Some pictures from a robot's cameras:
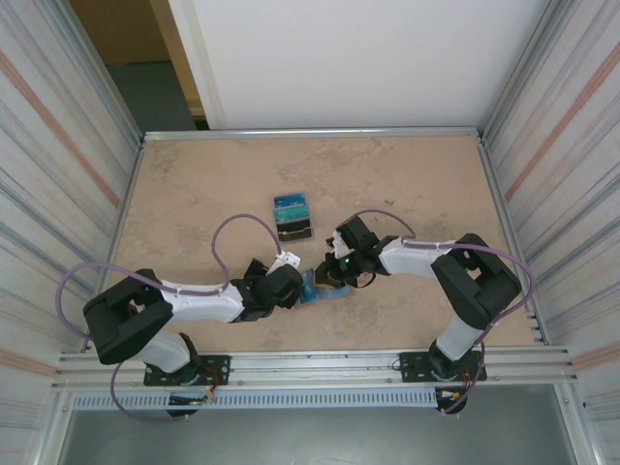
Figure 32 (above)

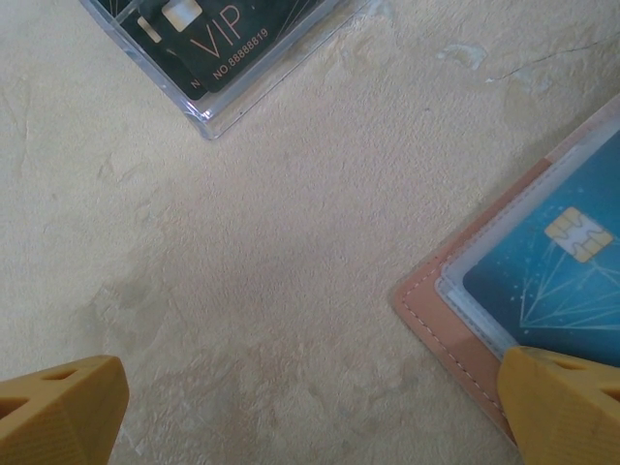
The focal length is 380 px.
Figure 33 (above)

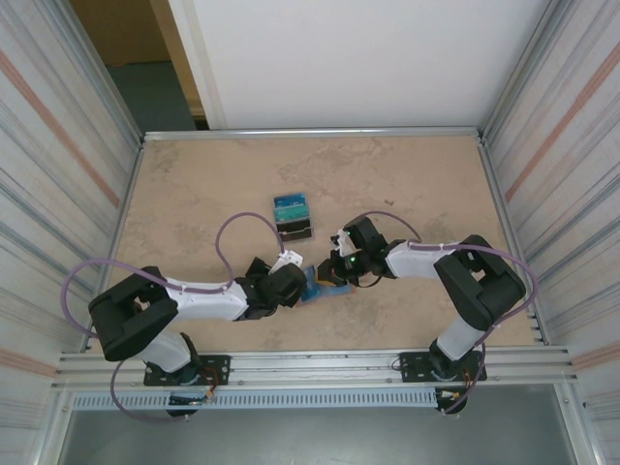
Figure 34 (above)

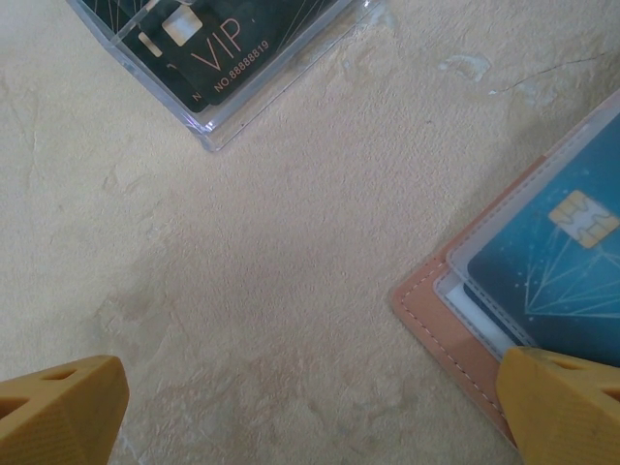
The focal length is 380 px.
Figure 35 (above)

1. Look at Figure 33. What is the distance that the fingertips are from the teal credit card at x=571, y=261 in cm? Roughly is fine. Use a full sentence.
The teal credit card at x=571, y=261 lies roughly 7 centimetres from the fingertips.
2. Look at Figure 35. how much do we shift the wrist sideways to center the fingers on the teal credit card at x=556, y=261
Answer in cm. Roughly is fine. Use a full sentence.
The side offset from the fingertips to the teal credit card at x=556, y=261 works out to 6 centimetres to the right.
